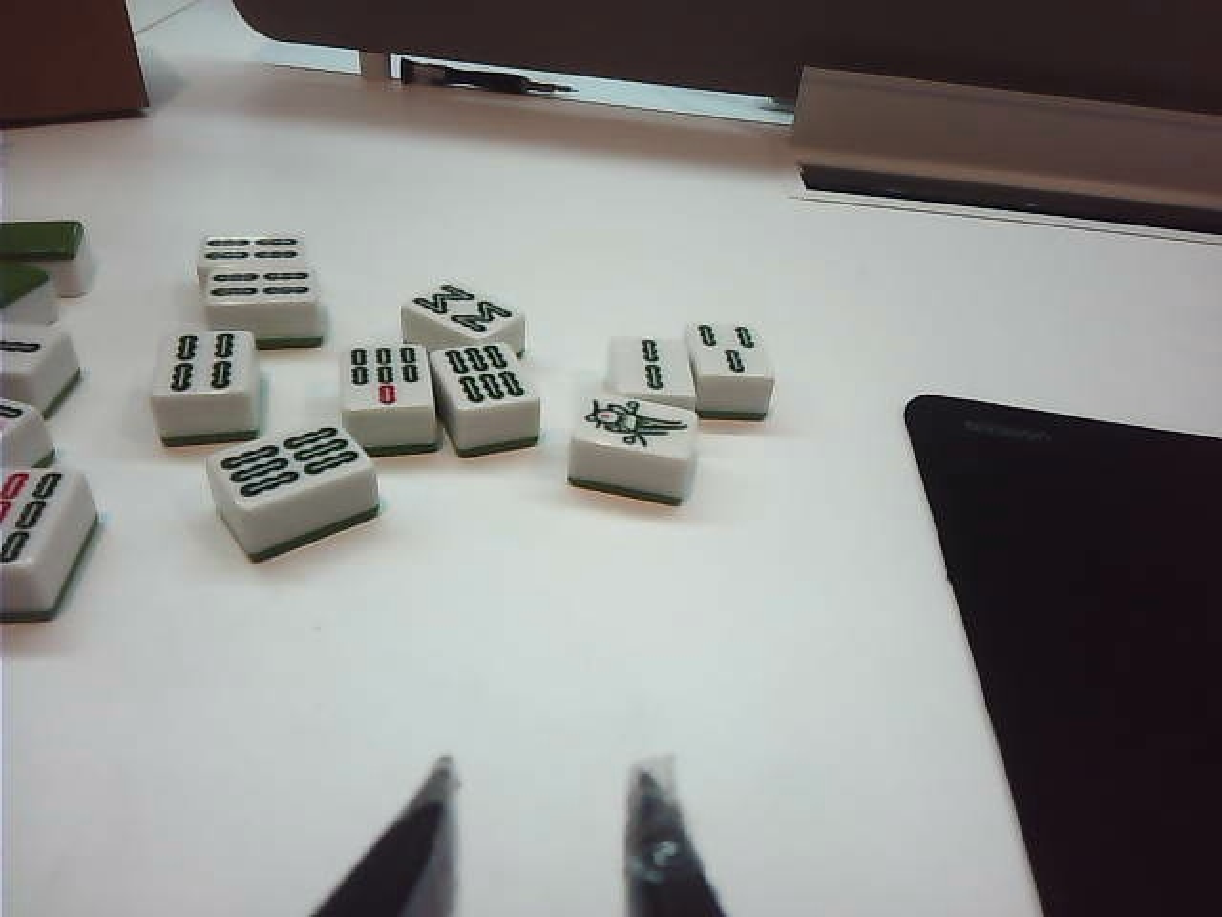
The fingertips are 115 millimeters off the table.
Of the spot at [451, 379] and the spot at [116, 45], the spot at [451, 379] is lower.
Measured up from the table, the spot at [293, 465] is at 23 millimeters.
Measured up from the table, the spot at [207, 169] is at 0 millimeters.
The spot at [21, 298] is 16 millimeters above the table.
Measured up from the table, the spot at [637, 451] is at 20 millimeters.
